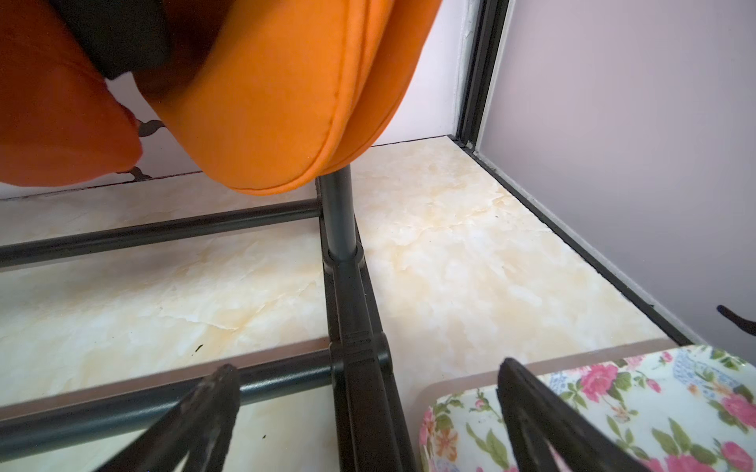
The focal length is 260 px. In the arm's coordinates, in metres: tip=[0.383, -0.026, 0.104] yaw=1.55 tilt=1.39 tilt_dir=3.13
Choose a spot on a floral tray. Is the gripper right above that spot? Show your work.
Floral tray: pixel (614, 408)
Spot straight below the gripper: (384, 440)
Offset right in the image ~ 0.144 m
Offset up in the image ~ 0.024 m
Image right, in the arm's axes = (cos(yaw), sin(yaw)) = (cos(1.55), sin(1.55)) = (0.021, 1.000)
Image up, in the arm's axes = (-sin(yaw), cos(yaw)) = (-1.000, 0.021)
Move = offset right * image right + offset up * image up = 0.144 * (0.021, 1.000) + 0.024 * (-1.000, 0.021) = (-0.021, 0.145) m
Goal = tip + move = (0.383, -0.026) + (-0.021, 0.145) = (0.362, 0.119) m
Length of the move = sqrt((-0.021)**2 + 0.145**2) = 0.147 m
Lined up (within 0.02 m)? 0.147 >= 0.02, so no
